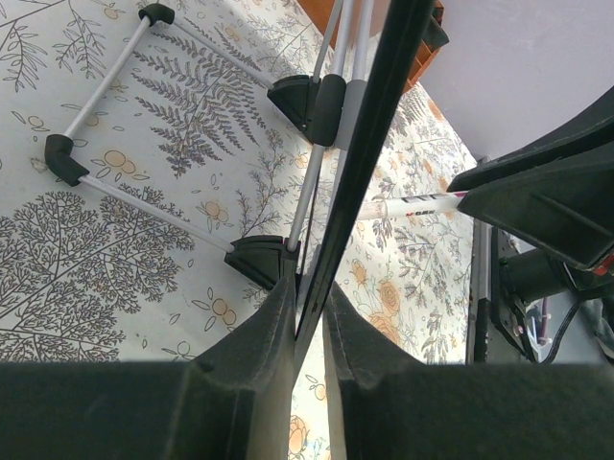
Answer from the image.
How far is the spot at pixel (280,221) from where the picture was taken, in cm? 28.9 centimeters
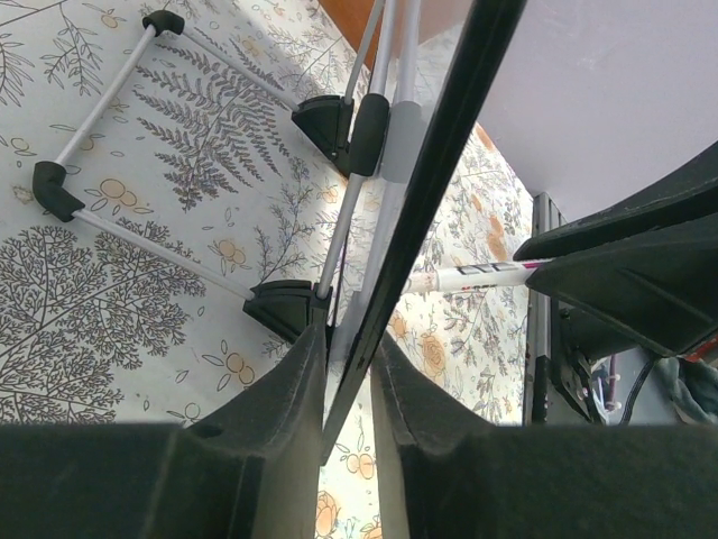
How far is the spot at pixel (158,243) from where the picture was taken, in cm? 22.1 centimeters
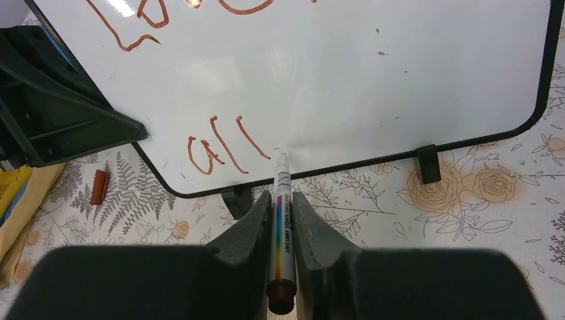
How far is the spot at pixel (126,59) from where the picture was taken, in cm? 19.9 centimeters
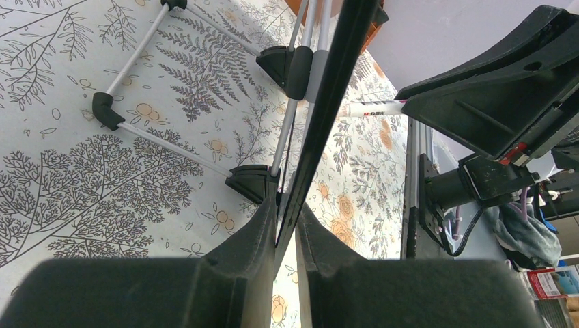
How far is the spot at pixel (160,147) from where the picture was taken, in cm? 20.7 centimeters
